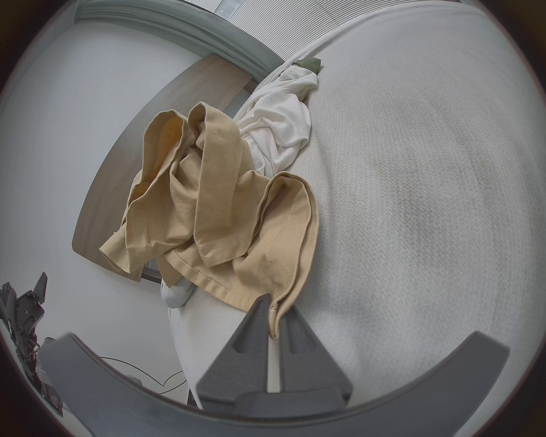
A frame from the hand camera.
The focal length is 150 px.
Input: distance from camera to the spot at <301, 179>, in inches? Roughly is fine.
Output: It's about 4 inches away.
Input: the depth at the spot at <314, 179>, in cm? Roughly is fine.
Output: About 11 centimeters from the camera.
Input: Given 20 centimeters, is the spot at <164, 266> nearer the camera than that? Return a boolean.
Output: True
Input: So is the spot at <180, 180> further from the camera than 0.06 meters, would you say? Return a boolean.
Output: True
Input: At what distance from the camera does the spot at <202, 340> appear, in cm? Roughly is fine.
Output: Around 14 centimeters.
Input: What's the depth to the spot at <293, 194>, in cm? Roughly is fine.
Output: 10 centimeters, roughly.
